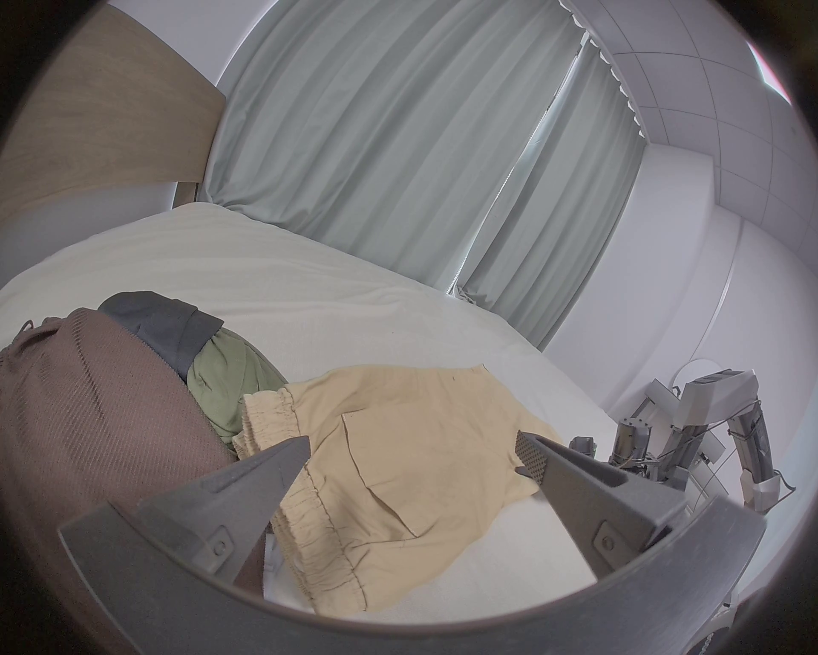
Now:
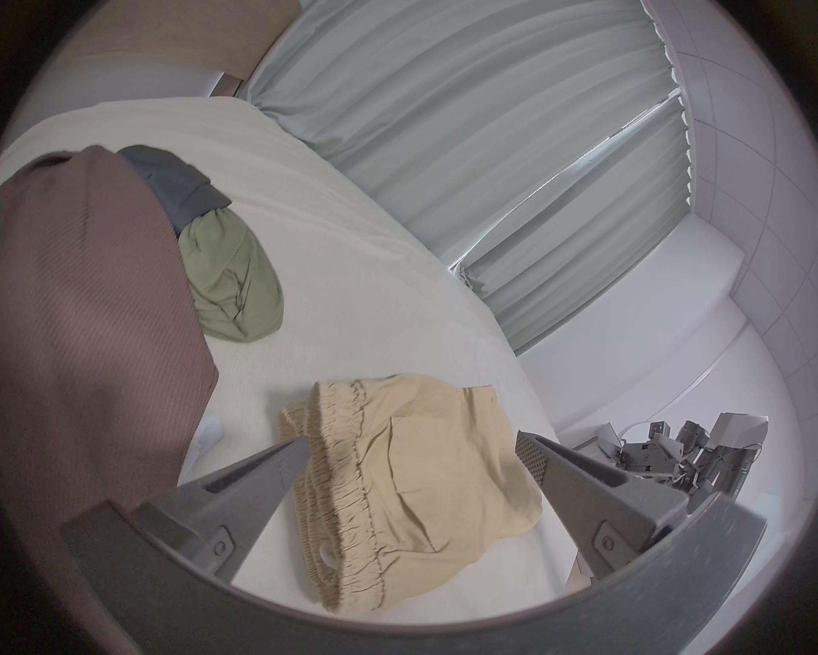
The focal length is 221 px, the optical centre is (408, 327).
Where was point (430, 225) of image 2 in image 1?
[415, 260]
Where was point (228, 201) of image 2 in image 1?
[219, 322]
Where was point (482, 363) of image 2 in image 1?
[510, 379]
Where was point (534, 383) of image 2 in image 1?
[569, 369]
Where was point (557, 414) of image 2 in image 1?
[604, 389]
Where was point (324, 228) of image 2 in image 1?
[317, 309]
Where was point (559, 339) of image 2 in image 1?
[577, 317]
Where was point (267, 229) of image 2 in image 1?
[265, 333]
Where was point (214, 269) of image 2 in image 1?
[230, 401]
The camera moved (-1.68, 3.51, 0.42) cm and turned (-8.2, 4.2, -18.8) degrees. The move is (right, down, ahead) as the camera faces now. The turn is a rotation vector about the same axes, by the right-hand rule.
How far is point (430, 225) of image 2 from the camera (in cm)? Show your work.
Match in image 1: (415, 260)
Lens distortion: small
Corrected for the turn = (415, 260) rotated by (8.2, -4.2, 18.8) degrees = (427, 228)
Disparity in x = 427 - 430 = -3 px, too small to triangulate
Depth: about 116.2 cm
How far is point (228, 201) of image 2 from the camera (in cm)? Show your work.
Match in image 1: (219, 322)
Lens distortion: too large to triangulate
Depth: about 18.8 cm
